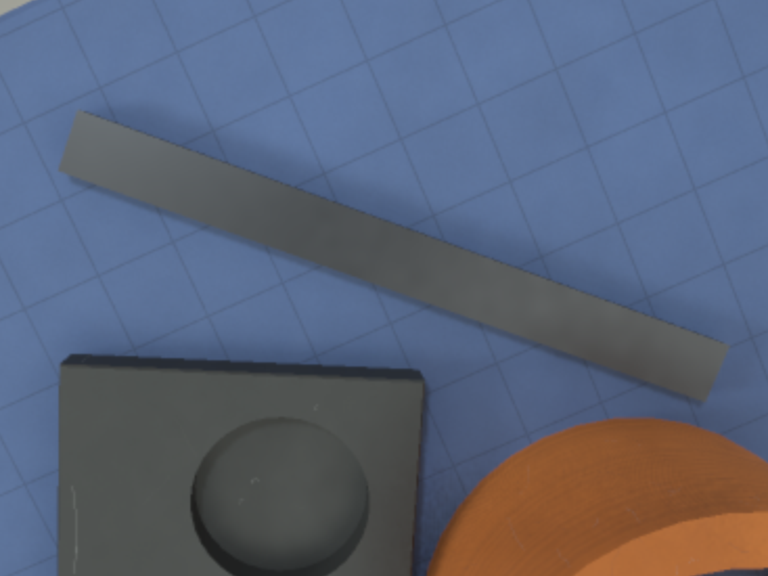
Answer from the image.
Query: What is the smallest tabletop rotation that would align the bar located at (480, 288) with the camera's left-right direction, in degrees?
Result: roughly 21°
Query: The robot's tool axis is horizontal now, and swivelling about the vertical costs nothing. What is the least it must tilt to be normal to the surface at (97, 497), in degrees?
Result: roughly 90°
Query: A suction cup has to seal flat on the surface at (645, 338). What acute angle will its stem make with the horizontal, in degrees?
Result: roughly 90°
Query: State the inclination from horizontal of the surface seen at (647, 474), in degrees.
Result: roughly 90°
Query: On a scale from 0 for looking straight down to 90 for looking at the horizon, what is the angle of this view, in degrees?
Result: roughly 11°
